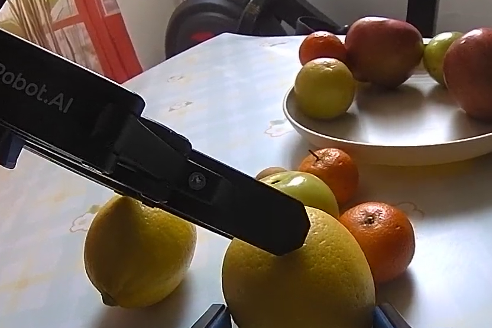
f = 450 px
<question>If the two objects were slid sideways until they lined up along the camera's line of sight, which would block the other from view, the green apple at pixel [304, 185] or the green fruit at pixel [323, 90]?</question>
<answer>the green apple</answer>
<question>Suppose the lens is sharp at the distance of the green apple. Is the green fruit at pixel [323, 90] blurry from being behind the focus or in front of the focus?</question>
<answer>behind the focus</answer>
